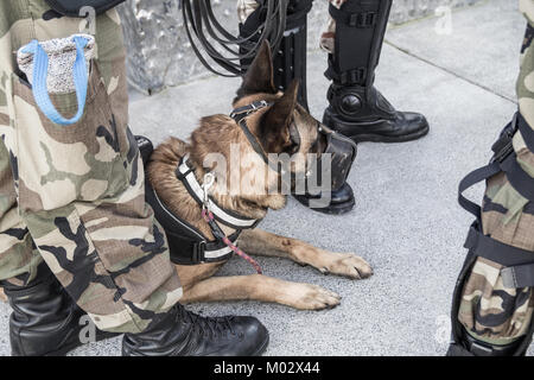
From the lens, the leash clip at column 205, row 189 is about 5 feet away.
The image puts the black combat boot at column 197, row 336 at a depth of 5 feet.
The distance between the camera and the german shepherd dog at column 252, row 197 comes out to 5 feet.
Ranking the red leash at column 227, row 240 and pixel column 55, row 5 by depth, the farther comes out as the red leash at column 227, row 240.
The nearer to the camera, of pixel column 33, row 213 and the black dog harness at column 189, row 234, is pixel column 33, row 213.
